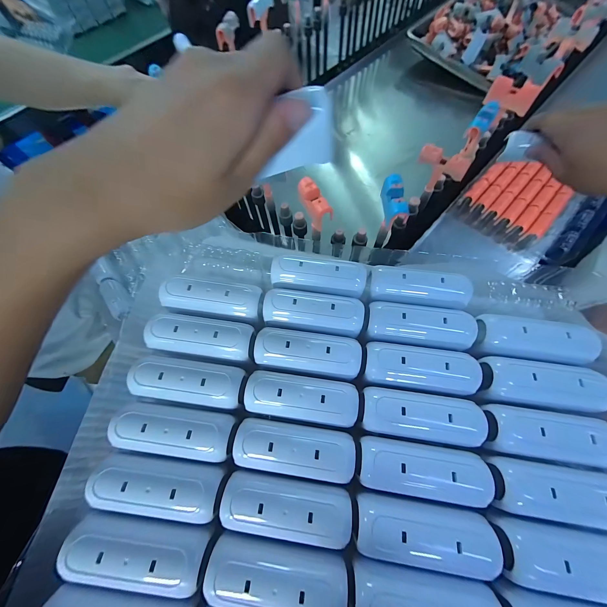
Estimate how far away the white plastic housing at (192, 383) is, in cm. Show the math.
Opposite edges: (127, 374), (239, 391)
Real size: about 7.7 cm
Apparent size = sqrt((239 - 127)^2 + (391 - 374)^2) = 113 px
Focal length: about 260 px
Depth = focal length * real size / apparent size = 260 * 7.7 / 113 = 17.7 cm
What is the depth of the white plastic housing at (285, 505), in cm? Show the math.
Opposite edges: (222, 498), (352, 522)
Real size: about 7.7 cm
Apparent size = sqrt((352 - 222)^2 + (522 - 498)^2) = 132 px
Depth = focal length * real size / apparent size = 260 * 7.7 / 132 = 15.2 cm
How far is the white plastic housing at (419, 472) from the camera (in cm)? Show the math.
Opposite edges: (361, 460), (494, 483)
Real size: about 8.4 cm
Apparent size = sqrt((494 - 361)^2 + (483 - 460)^2) = 135 px
Depth = focal length * real size / apparent size = 260 * 8.4 / 135 = 16.2 cm
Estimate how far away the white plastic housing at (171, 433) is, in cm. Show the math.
Opposite edges: (109, 422), (229, 440)
Real size: about 7.8 cm
Apparent size = sqrt((229 - 109)^2 + (440 - 422)^2) = 121 px
Depth = focal length * real size / apparent size = 260 * 7.8 / 121 = 16.8 cm
